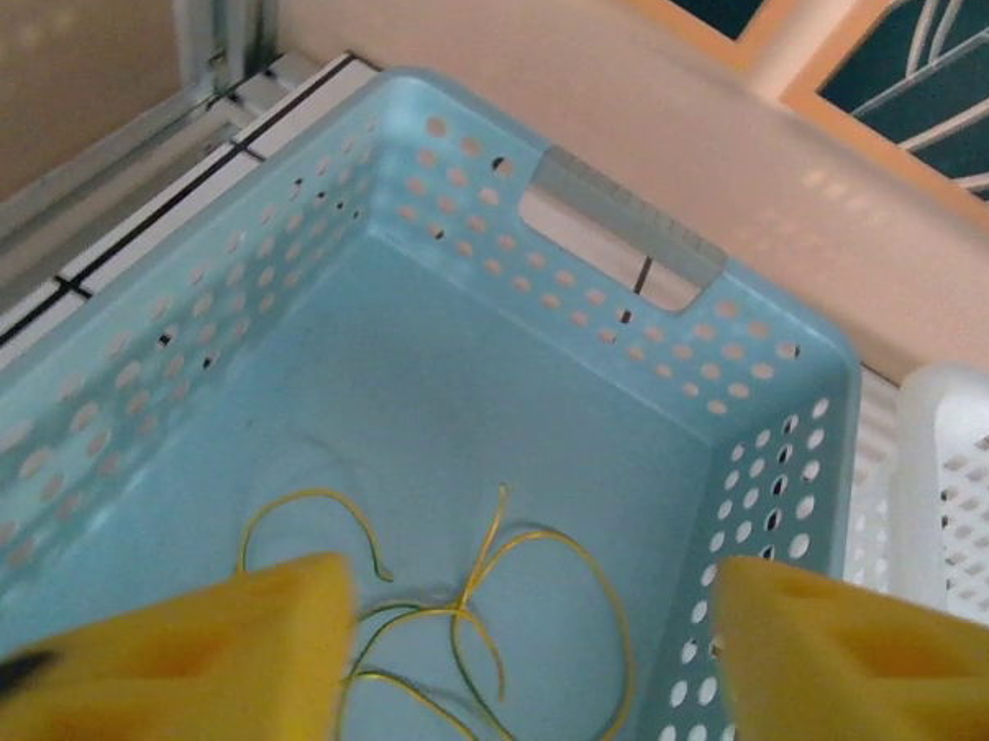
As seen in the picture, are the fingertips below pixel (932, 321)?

Yes.

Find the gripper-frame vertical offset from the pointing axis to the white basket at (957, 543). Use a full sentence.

The gripper's vertical error to the white basket at (957, 543), expressed in its own frame, is 12.3 cm down.

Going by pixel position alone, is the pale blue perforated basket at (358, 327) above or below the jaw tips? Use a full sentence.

The pale blue perforated basket at (358, 327) appears above the jaw tips in the photo.

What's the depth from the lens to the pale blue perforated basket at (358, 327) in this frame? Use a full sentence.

Along the camera's viewing axis, the pale blue perforated basket at (358, 327) is 26.7 cm out.

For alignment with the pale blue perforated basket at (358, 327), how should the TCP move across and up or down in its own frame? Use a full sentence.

Aligning the claw with the pale blue perforated basket at (358, 327) in the end effector's frame takes 7.0 cm to the left and 3.7 cm down.

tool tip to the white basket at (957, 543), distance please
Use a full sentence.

The white basket at (957, 543) sits 26.3 cm from the gripper's fingertips.

